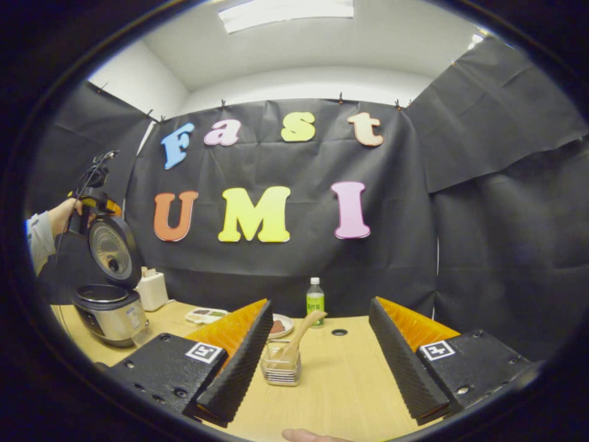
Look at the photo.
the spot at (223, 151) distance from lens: 106.4 centimeters
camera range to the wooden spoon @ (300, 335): 34.4 centimeters
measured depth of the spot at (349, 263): 85.6 centimeters
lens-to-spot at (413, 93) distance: 116.4 centimeters
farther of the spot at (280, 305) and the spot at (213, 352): the spot at (280, 305)
